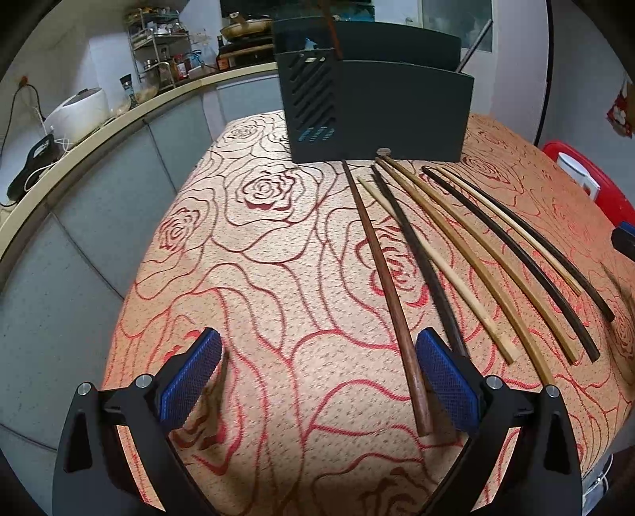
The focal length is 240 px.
<question>Can you tell how far the spot at pixel (289, 242) is from the camera, in m? Roughly is fine.</question>
<answer>0.17 meters</answer>
<question>please estimate depth for the spot at pixel (152, 349)
[m] Roughly is fine.</question>
<answer>0.12 meters</answer>
<question>Tell me the distance from the viewpoint to the spot at pixel (420, 93). [m] Roughly is fine.</question>
<answer>0.19 meters</answer>
<question>is the spot at pixel (324, 447) more distant from the lens than the spot at pixel (249, 321)
Reply YES or NO.</question>
<answer>NO</answer>
<question>Where along the depth axis is the spot at pixel (225, 163), counting from the camera, in m? Roughly is fine.</question>
<answer>0.28 meters</answer>
<question>Compute the depth of the spot at pixel (368, 240) in camera coordinates. [m] Roughly is fine.</question>
<answer>0.17 meters</answer>
